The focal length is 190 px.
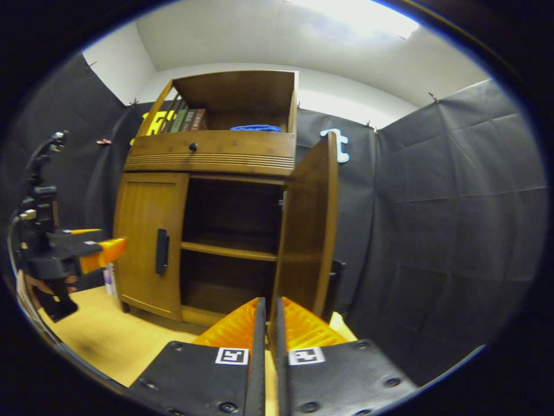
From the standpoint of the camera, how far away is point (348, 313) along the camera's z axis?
1047 millimetres

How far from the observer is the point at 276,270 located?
18.04 inches

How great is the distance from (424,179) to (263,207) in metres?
0.84

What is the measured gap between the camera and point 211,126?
886 millimetres

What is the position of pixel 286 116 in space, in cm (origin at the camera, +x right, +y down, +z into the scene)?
(5.4, -57.6, 92.2)

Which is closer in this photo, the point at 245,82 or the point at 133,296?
the point at 133,296

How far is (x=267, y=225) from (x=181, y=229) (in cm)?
44.3

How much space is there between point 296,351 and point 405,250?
100.2cm

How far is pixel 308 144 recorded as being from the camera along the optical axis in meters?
1.10

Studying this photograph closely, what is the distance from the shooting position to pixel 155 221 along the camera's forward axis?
450 mm

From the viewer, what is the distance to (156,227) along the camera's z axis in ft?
1.47

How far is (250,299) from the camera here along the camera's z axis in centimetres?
72.4

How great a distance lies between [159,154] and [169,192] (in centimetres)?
15.2

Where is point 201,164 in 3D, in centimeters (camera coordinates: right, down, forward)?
(-20.6, -13.6, 47.2)

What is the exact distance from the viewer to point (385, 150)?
104.8cm

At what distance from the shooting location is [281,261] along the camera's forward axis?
1.432 ft

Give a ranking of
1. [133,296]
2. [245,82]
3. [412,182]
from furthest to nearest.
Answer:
[412,182]
[245,82]
[133,296]

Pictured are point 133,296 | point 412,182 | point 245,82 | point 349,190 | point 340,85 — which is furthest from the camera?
point 340,85

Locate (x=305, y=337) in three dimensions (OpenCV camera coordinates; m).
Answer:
(0.016, 0.075, 0.074)

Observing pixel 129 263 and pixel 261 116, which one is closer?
pixel 129 263

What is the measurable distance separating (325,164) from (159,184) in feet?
1.55

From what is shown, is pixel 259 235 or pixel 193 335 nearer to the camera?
pixel 193 335

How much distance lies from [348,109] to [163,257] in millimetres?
1603
